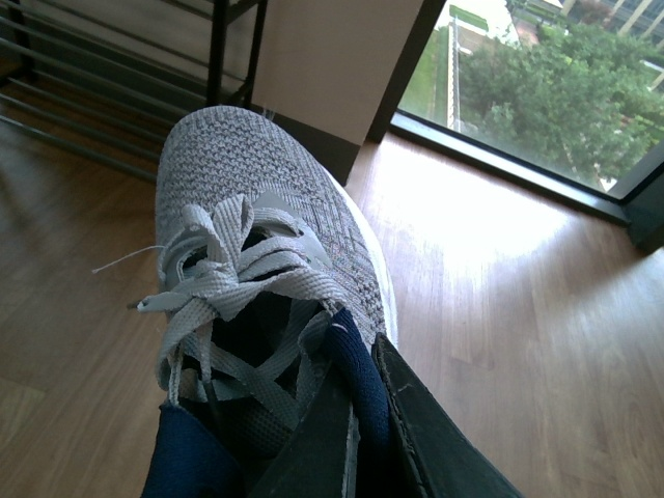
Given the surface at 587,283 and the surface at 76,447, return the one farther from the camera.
the surface at 587,283
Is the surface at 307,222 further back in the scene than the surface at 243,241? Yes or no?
yes
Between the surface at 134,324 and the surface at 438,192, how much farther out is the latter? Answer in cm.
around 48.7 cm
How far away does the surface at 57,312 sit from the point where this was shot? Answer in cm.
around 60.0 cm
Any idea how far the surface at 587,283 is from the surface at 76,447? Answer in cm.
around 112.0 cm
